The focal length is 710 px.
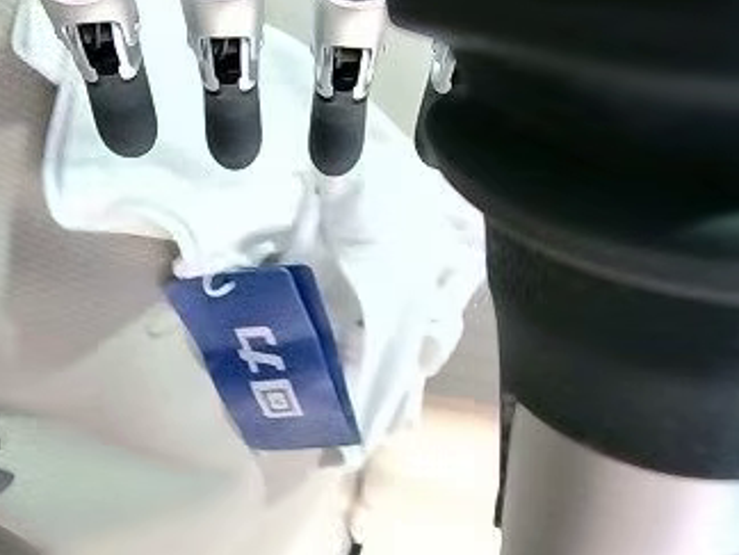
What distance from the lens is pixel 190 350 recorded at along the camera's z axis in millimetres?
259

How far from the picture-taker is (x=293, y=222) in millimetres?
236

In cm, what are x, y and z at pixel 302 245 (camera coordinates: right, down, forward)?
(-2.2, -1.1, 24.2)

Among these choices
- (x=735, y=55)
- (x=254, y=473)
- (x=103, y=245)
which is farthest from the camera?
(x=254, y=473)

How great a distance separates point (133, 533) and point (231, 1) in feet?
0.802

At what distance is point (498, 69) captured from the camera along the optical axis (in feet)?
0.191

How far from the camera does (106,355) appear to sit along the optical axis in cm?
24.6

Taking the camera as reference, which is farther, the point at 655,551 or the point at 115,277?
the point at 115,277

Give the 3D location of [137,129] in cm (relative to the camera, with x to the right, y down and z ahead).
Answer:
(-4.9, -3.2, 14.9)

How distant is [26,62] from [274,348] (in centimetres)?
12.7

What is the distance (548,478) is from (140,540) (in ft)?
0.916

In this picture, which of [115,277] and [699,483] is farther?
[115,277]

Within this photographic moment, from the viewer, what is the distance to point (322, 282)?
25.1cm

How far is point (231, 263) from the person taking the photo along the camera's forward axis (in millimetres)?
234

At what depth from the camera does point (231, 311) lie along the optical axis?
0.816ft

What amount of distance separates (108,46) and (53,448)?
186mm

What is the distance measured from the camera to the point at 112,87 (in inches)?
5.42

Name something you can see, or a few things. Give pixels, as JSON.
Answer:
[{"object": "white garment", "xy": [290, 208]}]
